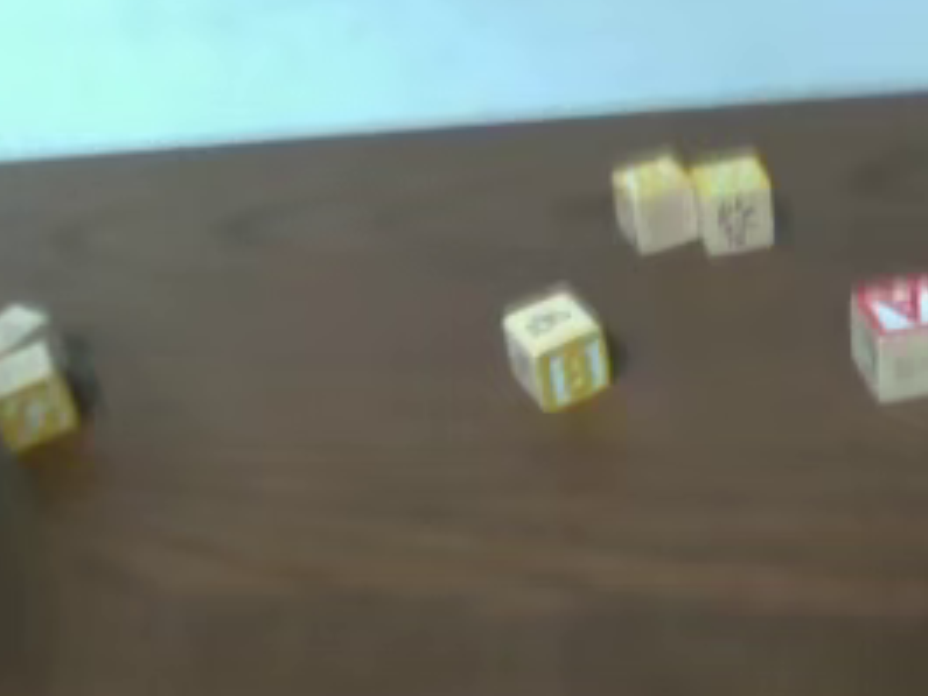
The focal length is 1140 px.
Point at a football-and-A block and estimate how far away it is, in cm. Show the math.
Position in the image: (733, 187)
Edges: (726, 154), (743, 251)
Size in pixels = sqrt((743 - 726)^2 + (251 - 154)^2) = 98 px
Physical size: about 4.3 cm
Depth = focal length * physical size / size in pixels = 1140 * 4.3 / 98 = 50.0 cm
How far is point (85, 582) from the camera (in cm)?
41.5
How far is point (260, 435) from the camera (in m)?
0.465
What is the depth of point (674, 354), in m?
0.453
